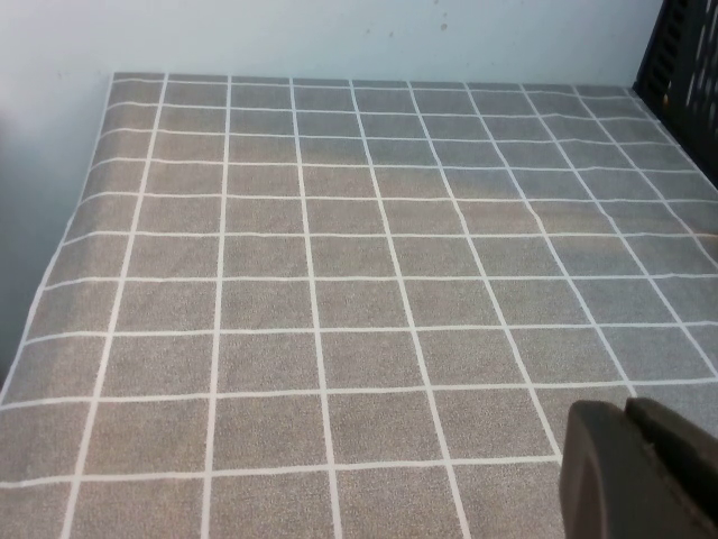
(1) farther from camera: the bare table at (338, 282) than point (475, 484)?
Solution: yes
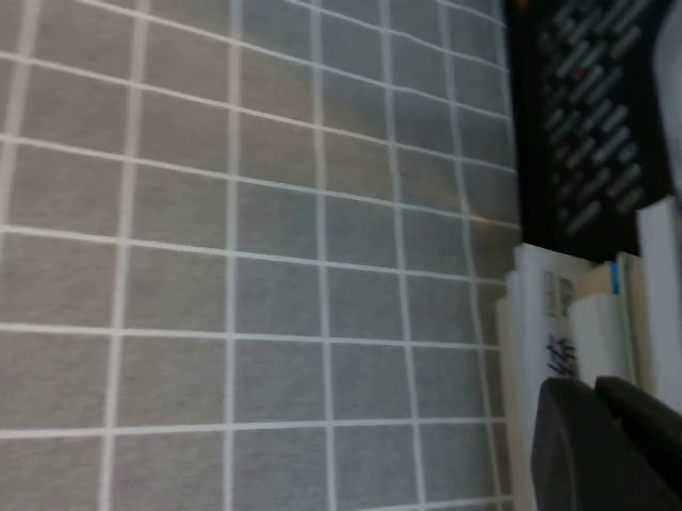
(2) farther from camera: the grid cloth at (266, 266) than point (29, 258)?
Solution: yes
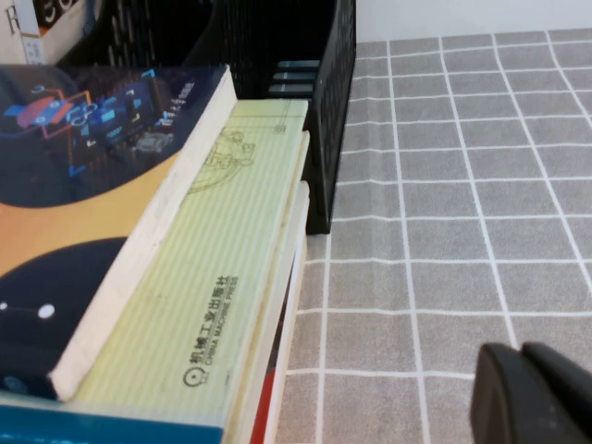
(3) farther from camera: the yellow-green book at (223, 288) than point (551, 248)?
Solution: no
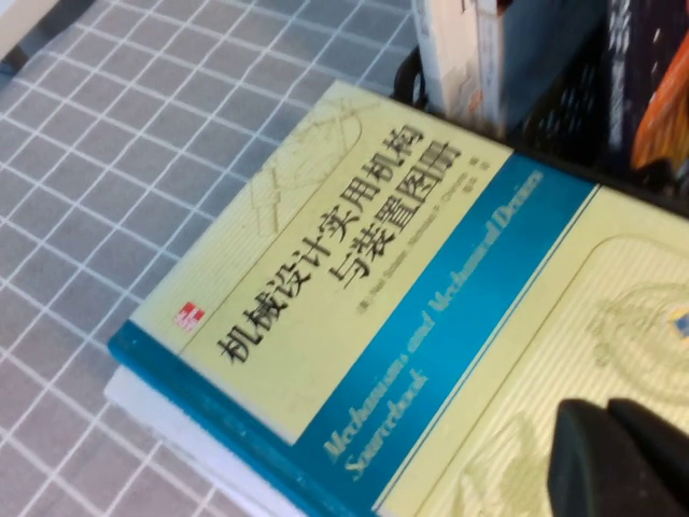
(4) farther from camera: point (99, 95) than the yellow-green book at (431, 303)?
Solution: yes
